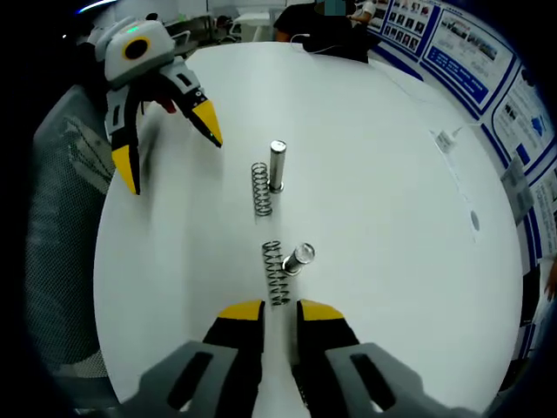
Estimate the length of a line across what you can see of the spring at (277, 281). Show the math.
True size ≈ 5.4 cm
Edges: (270, 241), (281, 304)
Size in the image = sqrt((281 - 270)^2 + (304 - 241)^2) = 64 px
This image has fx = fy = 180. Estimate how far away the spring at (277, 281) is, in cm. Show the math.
Depth = focal length * true size / size in the image = 180 * 5.4 / 64 = 15.2 cm
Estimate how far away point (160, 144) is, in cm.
19.5
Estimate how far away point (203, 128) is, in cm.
15.2
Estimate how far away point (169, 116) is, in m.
0.219
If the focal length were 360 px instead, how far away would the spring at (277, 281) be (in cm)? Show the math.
Depth = focal length * true size / size in the image = 360 * 5.4 / 64 = 30.4 cm
